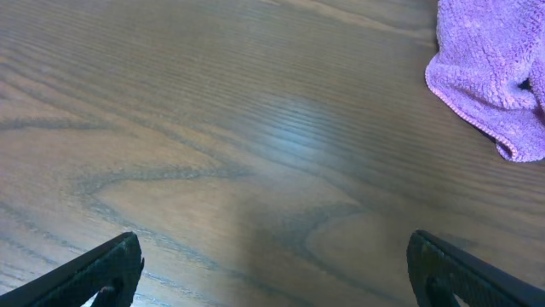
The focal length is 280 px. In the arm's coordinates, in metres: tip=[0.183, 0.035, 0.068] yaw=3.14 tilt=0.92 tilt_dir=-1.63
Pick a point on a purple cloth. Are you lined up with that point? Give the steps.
Purple cloth: at (489, 58)
Spot straight below the gripper: (260, 272)
Gap right in the image ≈ 0.187 m
Gap up in the image ≈ 0.163 m
Image right, in the arm's axes = (cos(yaw), sin(yaw)) = (cos(3.14), sin(3.14)) = (-1.000, 0.002)
Image up, in the arm's axes = (-sin(yaw), cos(yaw)) = (-0.002, -1.000)
Move = gap right × image right + gap up × image up = 0.187 × (-1.000, 0.002) + 0.163 × (-0.002, -1.000) = (-0.187, -0.163) m
Target = tip + move = (0.183, 0.035) + (-0.187, -0.163) = (-0.004, -0.128) m
Distance to move = √((-0.187)² + (-0.163)²) = 0.248 m
Lined up (within 0.02 m)? 0.248 ≥ 0.02, so no
